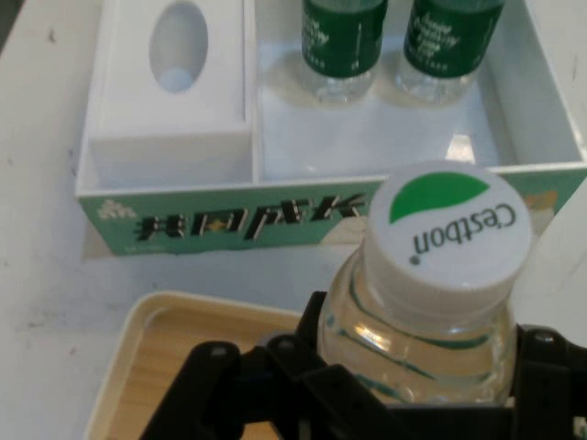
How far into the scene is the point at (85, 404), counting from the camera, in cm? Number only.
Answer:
33.9
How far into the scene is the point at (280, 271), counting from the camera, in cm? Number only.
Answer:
37.8
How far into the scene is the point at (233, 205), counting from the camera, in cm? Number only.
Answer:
33.5
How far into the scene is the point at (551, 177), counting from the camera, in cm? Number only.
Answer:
32.5
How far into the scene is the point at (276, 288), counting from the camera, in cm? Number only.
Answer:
37.2
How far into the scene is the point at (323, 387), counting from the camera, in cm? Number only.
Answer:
10.8
